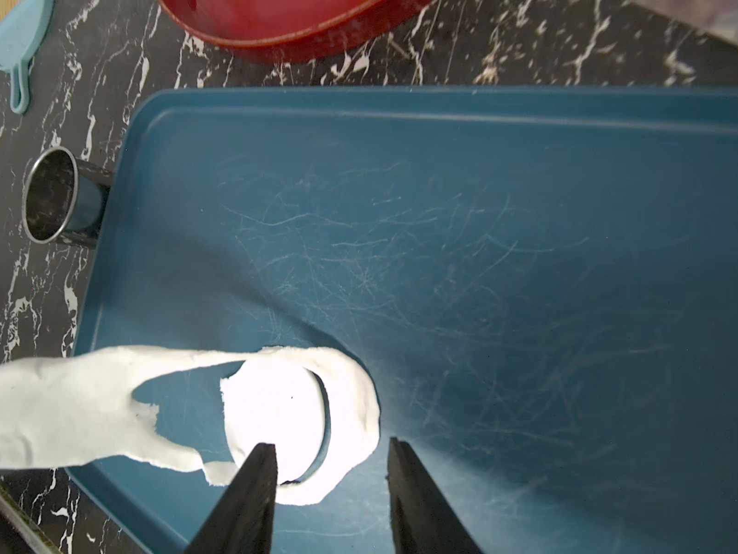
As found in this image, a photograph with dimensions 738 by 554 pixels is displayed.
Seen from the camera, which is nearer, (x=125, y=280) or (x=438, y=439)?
(x=438, y=439)

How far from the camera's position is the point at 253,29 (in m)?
0.205

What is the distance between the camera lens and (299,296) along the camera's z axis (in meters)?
0.168

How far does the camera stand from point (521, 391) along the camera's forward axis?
5.31 inches

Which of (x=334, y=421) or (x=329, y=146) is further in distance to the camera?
(x=329, y=146)

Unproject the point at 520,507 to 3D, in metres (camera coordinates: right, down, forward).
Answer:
(0.059, 0.085, 0.130)

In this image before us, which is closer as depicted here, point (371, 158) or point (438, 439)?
point (438, 439)

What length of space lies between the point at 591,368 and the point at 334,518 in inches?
5.10

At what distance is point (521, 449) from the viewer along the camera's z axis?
0.434 feet

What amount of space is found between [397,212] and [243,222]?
0.097 meters

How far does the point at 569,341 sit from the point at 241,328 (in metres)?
0.161

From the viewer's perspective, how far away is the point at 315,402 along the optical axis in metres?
0.155

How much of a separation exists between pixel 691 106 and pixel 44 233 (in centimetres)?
37.9

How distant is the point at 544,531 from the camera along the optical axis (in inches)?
5.01

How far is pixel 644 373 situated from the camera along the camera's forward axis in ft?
0.413

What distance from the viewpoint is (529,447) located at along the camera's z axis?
13.2cm

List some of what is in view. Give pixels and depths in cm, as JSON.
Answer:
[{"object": "small round white dough wrapper", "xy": [272, 407], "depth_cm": 16.1}, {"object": "ragged white dough sheet", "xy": [47, 407], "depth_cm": 10.1}, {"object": "dark blue rectangular plastic tray", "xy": [478, 215], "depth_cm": 14.8}]

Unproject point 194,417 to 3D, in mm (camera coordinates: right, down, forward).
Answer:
(-109, 81, 180)
